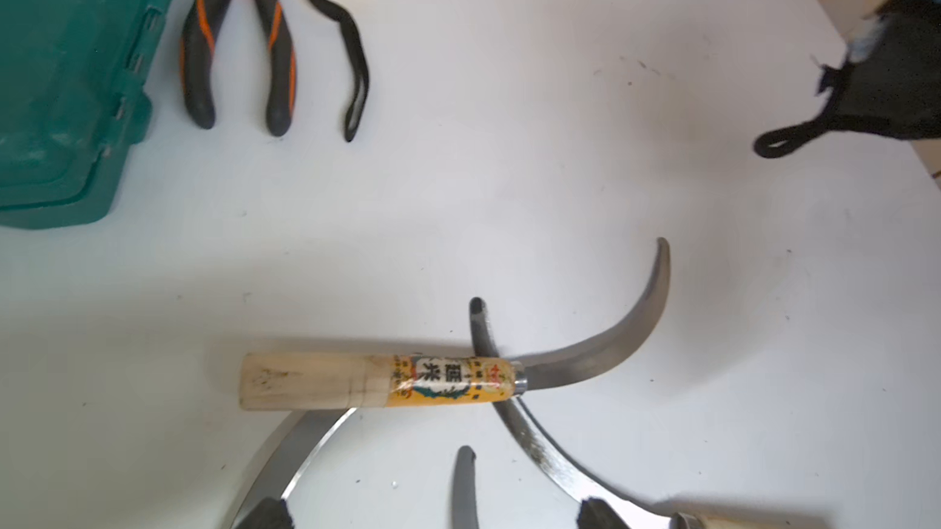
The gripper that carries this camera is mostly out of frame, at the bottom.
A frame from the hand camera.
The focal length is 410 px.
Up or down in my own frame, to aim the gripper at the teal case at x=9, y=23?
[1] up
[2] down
[1] up

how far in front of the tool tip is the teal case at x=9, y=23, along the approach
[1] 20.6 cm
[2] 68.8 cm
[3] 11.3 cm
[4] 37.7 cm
[3] 11.3 cm

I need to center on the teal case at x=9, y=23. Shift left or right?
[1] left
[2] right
[1] left

